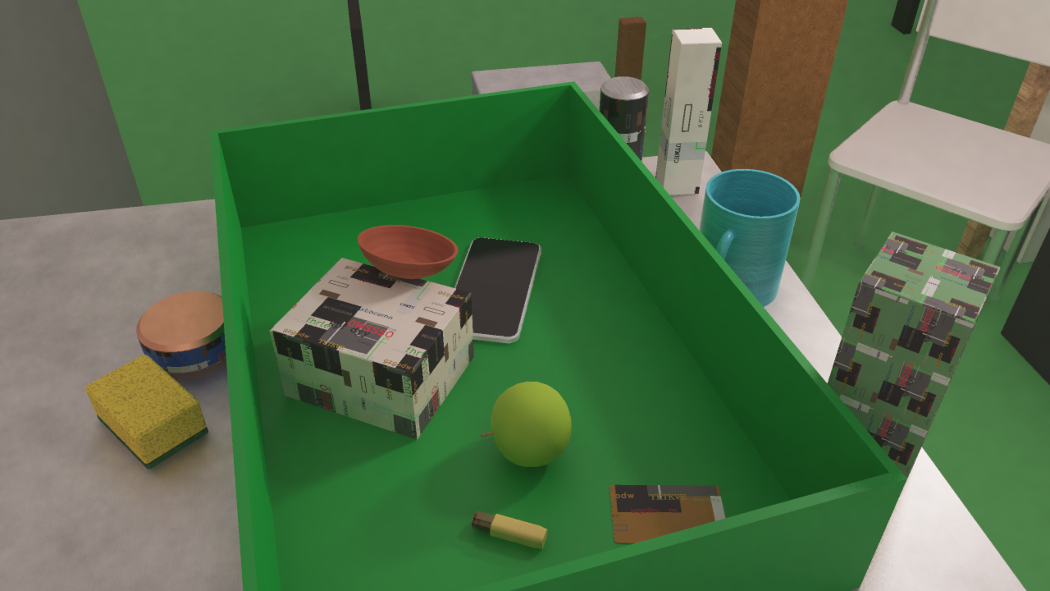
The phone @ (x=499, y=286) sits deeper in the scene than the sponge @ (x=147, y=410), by 173 mm.
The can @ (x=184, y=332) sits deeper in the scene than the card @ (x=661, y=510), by 111 mm.
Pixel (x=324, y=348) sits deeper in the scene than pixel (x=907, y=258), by 104 mm.
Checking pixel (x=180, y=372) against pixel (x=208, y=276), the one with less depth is pixel (x=180, y=372).
